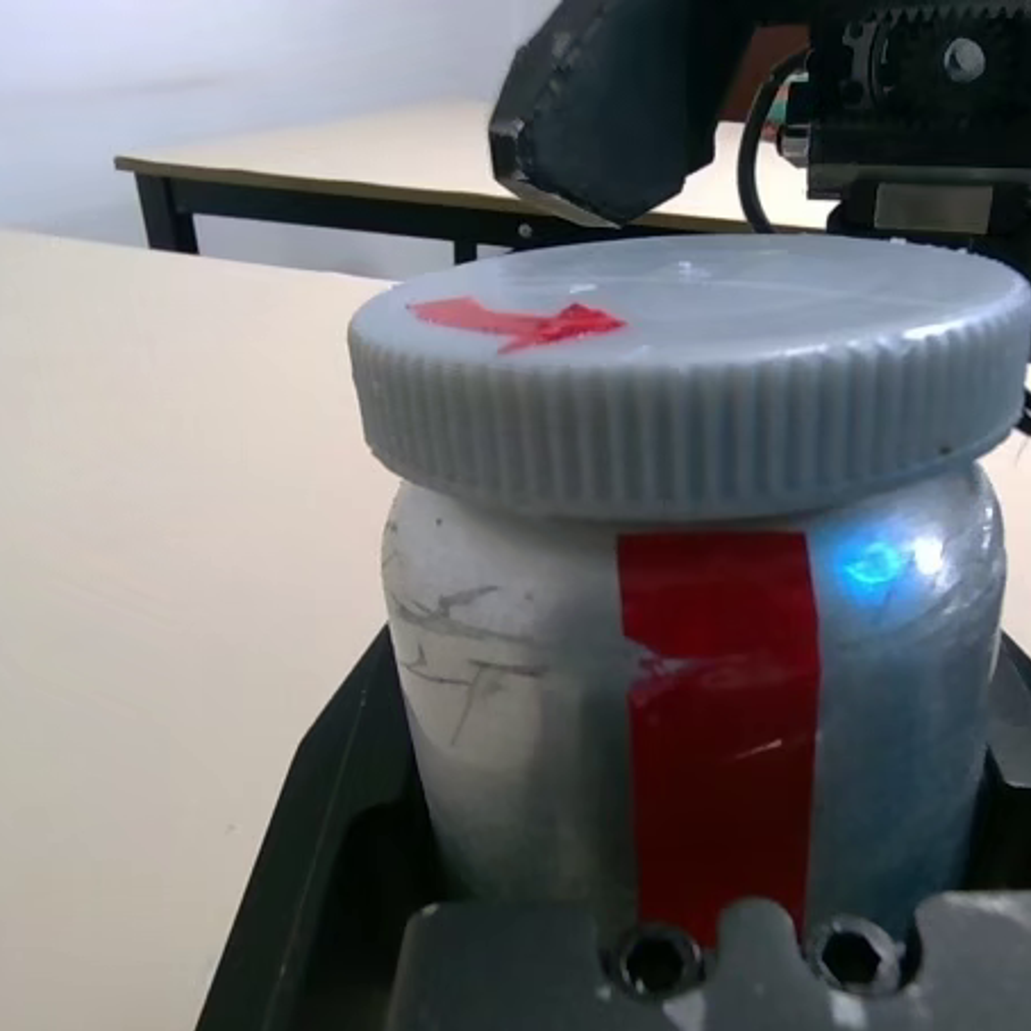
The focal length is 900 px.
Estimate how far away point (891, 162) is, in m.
0.165
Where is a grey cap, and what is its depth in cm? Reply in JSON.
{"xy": [689, 362], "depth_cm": 6.0}
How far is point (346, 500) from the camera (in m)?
0.402
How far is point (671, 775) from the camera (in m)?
0.070
